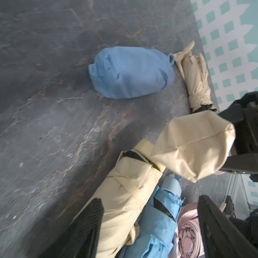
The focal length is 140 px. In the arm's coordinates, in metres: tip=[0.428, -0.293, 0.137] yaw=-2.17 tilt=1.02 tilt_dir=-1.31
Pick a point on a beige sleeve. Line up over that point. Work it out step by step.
Beige sleeve: at (192, 147)
Where the gripper would land: (77, 187)
Offset right in the picture: about 0.039 m
Offset up in the picture: about 0.037 m
Picture right, in the arm's axes = (cos(yaw), sin(yaw)) = (cos(-2.17), sin(-2.17)) = (-0.564, -0.826)
Picture up, in the arm's axes = (-sin(yaw), cos(yaw)) = (0.826, -0.564)
Move = offset right * picture right + offset up * picture up = 0.039 * (-0.564, -0.826) + 0.037 * (0.826, -0.564) = (0.009, -0.053) m
Target = tip + move = (0.428, -0.293) + (0.009, -0.053) = (0.437, -0.346) m
Distance to move = sqrt(0.009^2 + (-0.053)^2) = 0.054 m
Already lined up (within 0.02 m)? 0.054 >= 0.02, so no
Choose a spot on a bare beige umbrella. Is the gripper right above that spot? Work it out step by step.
Bare beige umbrella: at (128, 194)
Where the gripper would land: (77, 187)
Offset right in the picture: about 0.034 m
Offset up in the picture: about -0.006 m
Picture right, in the arm's axes = (cos(yaw), sin(yaw)) = (cos(-2.17), sin(-2.17)) = (-0.564, -0.826)
Picture up, in the arm's axes = (-sin(yaw), cos(yaw)) = (0.826, -0.564)
Move = offset right * picture right + offset up * picture up = 0.034 * (-0.564, -0.826) + (-0.006) * (0.826, -0.564) = (-0.024, -0.025) m
Target = tip + move = (0.428, -0.293) + (-0.024, -0.025) = (0.404, -0.318) m
Distance to move = sqrt((-0.024)^2 + (-0.025)^2) = 0.035 m
Lined up (within 0.02 m)? 0.035 >= 0.02, so no
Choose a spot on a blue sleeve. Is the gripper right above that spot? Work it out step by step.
Blue sleeve: at (132, 71)
Where the gripper would land: (77, 187)
Offset right in the picture: about 0.035 m
Offset up in the picture: about 0.138 m
Picture right, in the arm's axes = (cos(yaw), sin(yaw)) = (cos(-2.17), sin(-2.17)) = (-0.564, -0.826)
Picture up, in the arm's axes = (-sin(yaw), cos(yaw)) = (0.826, -0.564)
Move = offset right * picture right + offset up * picture up = 0.035 * (-0.564, -0.826) + 0.138 * (0.826, -0.564) = (0.094, -0.107) m
Target = tip + move = (0.428, -0.293) + (0.094, -0.107) = (0.522, -0.400) m
Distance to move = sqrt(0.094^2 + (-0.107)^2) = 0.142 m
Lined up (within 0.02 m)? 0.142 >= 0.02, so no
